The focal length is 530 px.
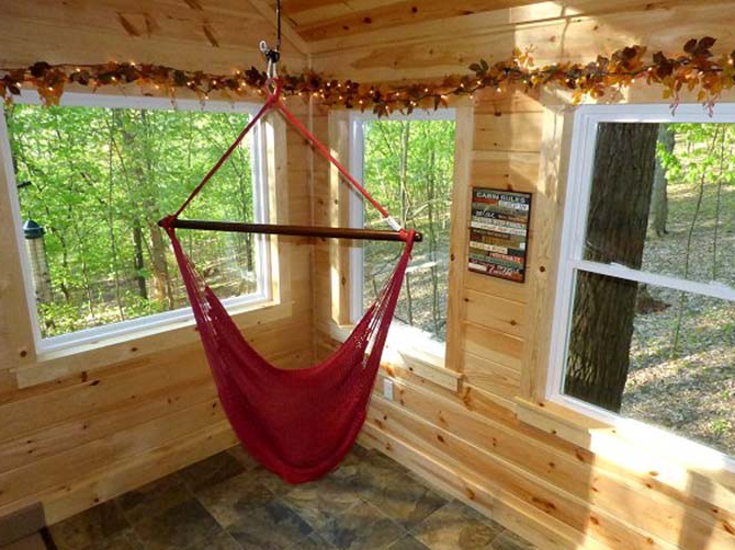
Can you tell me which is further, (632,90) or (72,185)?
(72,185)

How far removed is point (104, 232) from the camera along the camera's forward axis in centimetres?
268

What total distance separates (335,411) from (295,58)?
1925mm

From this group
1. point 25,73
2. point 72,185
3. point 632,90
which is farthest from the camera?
point 72,185

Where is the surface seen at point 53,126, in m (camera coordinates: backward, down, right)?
(-2.44, -0.67, -1.41)

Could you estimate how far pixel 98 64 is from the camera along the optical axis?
7.60ft

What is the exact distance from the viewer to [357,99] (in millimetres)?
2694

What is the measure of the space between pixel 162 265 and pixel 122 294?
0.24 meters

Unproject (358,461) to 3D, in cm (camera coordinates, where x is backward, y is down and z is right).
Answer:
(-301, 106, -5)

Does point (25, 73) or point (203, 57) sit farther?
point (203, 57)

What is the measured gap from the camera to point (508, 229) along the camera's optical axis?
2.21 metres

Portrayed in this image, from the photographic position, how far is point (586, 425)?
2086 mm

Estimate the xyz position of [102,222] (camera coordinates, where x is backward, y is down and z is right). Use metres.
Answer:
(-2.67, -0.26, -1.30)

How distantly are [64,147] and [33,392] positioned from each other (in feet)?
3.64

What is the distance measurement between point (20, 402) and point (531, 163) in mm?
2398

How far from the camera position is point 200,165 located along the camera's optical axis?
9.54 ft

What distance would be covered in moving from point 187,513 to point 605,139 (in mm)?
2514

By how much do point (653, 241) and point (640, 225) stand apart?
82mm

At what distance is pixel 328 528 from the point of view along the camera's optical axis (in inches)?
98.4

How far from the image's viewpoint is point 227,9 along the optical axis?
2.63 m

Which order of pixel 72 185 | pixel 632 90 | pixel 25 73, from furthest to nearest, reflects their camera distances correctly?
pixel 72 185
pixel 25 73
pixel 632 90

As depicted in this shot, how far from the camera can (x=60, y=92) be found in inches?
84.8
